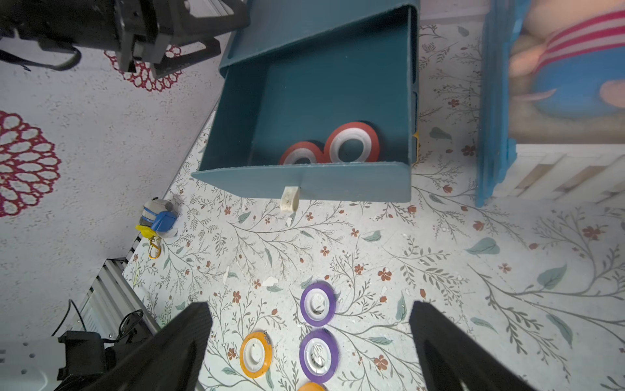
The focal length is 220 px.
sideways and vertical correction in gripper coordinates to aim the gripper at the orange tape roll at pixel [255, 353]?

The gripper should go 87 millimeters to the left and 275 millimeters down.

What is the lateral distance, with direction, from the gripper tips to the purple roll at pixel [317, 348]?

10 millimeters to the right, roughly.

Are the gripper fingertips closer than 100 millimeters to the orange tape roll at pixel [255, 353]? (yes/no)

No

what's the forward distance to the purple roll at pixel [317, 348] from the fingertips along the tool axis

120 millimeters ahead.

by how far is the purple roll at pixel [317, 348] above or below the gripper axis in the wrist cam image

Nudge it 232 millimeters down.

